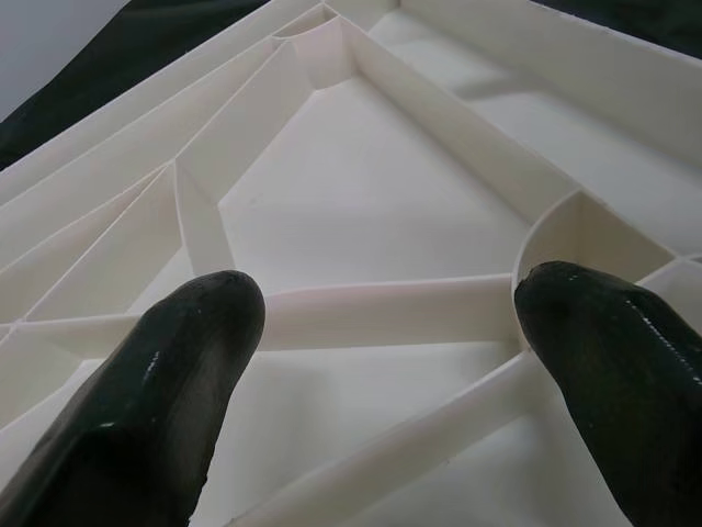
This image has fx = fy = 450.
**Question:** Need depth of the point at [443, 485] from the camera.
1: 17.2 centimeters
2: 10.6 centimeters
**Answer:** 2: 10.6 centimeters

**Question:** What's the distance from my viewpoint to the point at [344, 136]?
1: 20.3 centimeters
2: 40.4 centimeters
3: 10.2 centimeters
4: 5.1 centimeters
**Answer:** 1: 20.3 centimeters

**Question:** How far off is the point at [385, 490] from whoever took this picture?
1: 3.1 centimeters
2: 5.6 centimeters
3: 10.3 centimeters
4: 1.7 centimeters
**Answer:** 3: 10.3 centimeters

**Question:** Tell me which of the point at [672, 189] and the point at [579, 320] is more distant from the lens.
1: the point at [672, 189]
2: the point at [579, 320]
**Answer:** 1: the point at [672, 189]

**Question:** Guess how far the point at [674, 276] is from the lens.
1: 29.4 centimeters
2: 9.7 centimeters
3: 16.8 centimeters
**Answer:** 2: 9.7 centimeters

**Question:** What distance separates the point at [398, 299] from the camera?
1: 12.0 centimeters
2: 18.5 centimeters
3: 7.7 centimeters
**Answer:** 1: 12.0 centimeters

